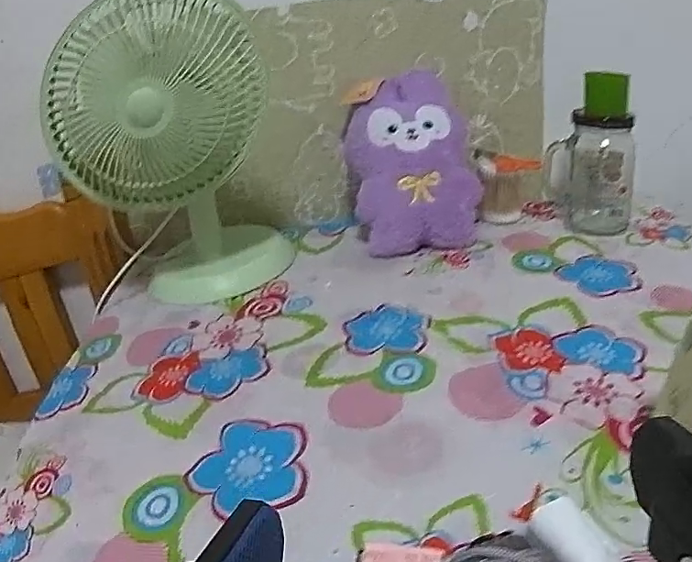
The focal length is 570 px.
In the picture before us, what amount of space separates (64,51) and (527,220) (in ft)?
1.807

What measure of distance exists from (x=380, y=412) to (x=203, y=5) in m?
0.365

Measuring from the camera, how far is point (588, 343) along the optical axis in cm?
41.5

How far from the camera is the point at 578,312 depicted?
459 millimetres

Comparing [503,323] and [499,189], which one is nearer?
[503,323]

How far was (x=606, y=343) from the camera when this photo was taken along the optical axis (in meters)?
0.411

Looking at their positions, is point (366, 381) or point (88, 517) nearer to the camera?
point (88, 517)

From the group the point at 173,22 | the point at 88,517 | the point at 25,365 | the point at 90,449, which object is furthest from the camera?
the point at 25,365

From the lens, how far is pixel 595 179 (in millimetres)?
581

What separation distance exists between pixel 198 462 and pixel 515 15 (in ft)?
2.005

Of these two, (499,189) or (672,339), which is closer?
(672,339)

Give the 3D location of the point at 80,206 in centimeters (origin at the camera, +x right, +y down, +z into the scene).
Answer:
(-35.4, -10.3, 68.0)

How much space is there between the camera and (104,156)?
0.474 meters

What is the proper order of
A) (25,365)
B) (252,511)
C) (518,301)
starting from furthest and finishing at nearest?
1. (25,365)
2. (518,301)
3. (252,511)

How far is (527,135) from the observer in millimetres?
702

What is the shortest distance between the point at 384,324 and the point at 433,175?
0.192m

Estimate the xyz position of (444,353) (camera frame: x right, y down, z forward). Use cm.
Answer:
(7.6, 5.6, 43.3)

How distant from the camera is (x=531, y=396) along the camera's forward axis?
369mm

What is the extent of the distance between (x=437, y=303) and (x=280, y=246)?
217 millimetres

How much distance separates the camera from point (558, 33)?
2.107ft

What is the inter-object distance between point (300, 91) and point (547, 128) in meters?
0.324

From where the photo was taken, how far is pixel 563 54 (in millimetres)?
655

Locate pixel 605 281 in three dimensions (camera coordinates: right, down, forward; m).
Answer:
(0.249, -0.003, 0.506)
